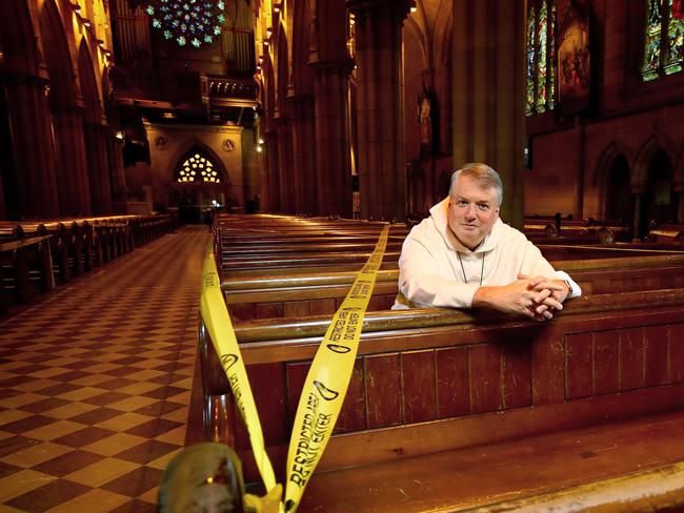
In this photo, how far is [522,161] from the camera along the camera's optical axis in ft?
23.6

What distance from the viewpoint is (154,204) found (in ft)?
122

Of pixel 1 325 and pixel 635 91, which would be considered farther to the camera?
pixel 635 91

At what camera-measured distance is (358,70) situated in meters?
11.3

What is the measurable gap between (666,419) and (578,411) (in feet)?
1.31

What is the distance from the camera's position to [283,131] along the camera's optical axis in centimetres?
2406

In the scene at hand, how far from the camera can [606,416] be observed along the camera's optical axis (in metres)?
1.91

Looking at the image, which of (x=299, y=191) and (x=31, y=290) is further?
(x=299, y=191)

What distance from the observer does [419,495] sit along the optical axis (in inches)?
56.6

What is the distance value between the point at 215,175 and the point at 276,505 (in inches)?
1627

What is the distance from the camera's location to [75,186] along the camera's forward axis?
21750 millimetres

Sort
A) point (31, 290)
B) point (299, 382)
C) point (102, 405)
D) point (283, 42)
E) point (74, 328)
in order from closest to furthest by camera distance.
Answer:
1. point (299, 382)
2. point (102, 405)
3. point (74, 328)
4. point (31, 290)
5. point (283, 42)

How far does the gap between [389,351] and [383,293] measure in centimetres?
131

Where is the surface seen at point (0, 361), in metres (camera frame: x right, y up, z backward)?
(-3.57, -1.10, -4.59)

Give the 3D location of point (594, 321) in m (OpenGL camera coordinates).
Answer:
(1.05, -0.27, -1.83)

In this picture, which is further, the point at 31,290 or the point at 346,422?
the point at 31,290

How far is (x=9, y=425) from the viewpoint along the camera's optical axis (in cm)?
321

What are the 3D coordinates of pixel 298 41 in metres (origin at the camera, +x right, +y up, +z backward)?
(-1.83, 9.01, -18.38)

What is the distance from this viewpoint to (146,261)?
1309 cm

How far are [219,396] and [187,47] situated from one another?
4118cm

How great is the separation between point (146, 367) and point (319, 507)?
3.50m

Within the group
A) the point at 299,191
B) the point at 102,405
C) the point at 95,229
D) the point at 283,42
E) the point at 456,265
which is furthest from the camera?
the point at 283,42

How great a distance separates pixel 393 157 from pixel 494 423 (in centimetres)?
1020
